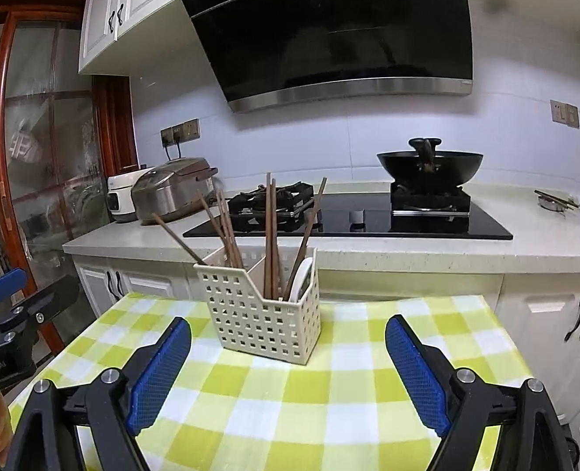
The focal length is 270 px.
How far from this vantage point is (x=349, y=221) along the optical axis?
22.69 inches

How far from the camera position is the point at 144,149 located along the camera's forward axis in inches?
51.95

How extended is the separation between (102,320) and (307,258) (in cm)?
49.6

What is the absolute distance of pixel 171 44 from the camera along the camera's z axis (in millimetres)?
968

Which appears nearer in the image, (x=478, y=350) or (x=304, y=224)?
(x=478, y=350)

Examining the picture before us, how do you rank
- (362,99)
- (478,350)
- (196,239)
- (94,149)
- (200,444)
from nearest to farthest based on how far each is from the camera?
(200,444)
(478,350)
(196,239)
(362,99)
(94,149)

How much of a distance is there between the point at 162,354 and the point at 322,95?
3.152 ft

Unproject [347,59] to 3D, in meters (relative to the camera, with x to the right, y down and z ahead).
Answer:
(0.185, -0.575, 0.736)

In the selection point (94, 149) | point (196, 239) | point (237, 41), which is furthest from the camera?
point (94, 149)

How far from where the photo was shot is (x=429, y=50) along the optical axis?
621mm

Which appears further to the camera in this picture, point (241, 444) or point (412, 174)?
point (412, 174)

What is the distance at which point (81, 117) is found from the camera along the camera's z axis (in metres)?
1.073

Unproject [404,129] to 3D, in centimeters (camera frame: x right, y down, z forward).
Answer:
(41.8, -39.3, 88.2)

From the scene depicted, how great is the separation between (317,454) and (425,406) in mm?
214

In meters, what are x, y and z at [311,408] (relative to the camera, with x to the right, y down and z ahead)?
(0.026, 0.202, 0.272)

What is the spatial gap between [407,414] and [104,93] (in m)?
1.824

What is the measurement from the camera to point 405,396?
0.262 meters

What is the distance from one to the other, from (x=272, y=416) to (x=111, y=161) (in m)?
1.560

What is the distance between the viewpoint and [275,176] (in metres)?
1.119

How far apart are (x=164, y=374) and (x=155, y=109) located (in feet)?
4.936

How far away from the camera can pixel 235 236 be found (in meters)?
0.636

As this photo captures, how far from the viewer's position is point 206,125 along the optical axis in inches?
45.09

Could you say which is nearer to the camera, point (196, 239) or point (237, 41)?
point (196, 239)
